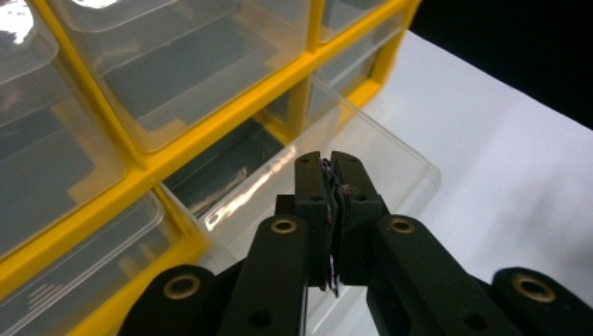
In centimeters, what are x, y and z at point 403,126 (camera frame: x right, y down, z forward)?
(11.4, -4.5, 32.5)

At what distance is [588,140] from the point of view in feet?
1.100

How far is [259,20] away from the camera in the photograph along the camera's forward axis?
14.1cm

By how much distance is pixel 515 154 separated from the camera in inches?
12.53

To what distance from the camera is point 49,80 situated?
89 mm

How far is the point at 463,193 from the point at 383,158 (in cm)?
14.1

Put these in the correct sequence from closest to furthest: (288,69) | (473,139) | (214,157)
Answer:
(288,69)
(214,157)
(473,139)

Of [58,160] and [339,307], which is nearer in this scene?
[58,160]

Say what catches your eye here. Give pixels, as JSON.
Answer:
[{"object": "drawer", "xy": [383, 160]}]

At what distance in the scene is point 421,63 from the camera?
38.1 cm

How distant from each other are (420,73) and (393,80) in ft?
0.131

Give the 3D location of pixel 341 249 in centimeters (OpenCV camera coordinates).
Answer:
(1.2, 2.2, 8.2)

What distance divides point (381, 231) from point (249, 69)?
0.382ft

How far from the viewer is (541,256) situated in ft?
0.862

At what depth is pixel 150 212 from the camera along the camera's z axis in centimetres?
14.9

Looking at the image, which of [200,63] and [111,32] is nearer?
[111,32]

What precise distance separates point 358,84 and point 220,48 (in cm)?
20.5

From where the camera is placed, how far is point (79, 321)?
183mm
